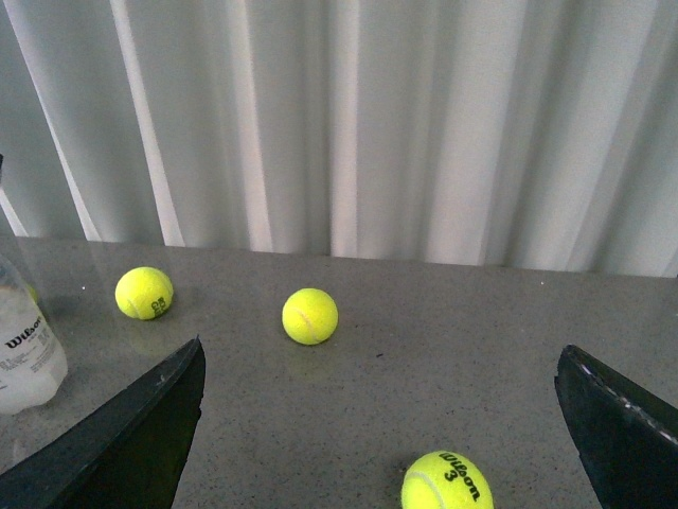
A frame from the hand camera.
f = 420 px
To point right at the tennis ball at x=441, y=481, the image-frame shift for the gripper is down.
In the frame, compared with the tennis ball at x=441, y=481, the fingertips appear higher.
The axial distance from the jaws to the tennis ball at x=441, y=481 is 4.2 inches.
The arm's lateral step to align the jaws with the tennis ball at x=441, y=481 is 2.6 inches right.
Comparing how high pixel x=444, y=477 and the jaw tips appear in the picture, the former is lower.
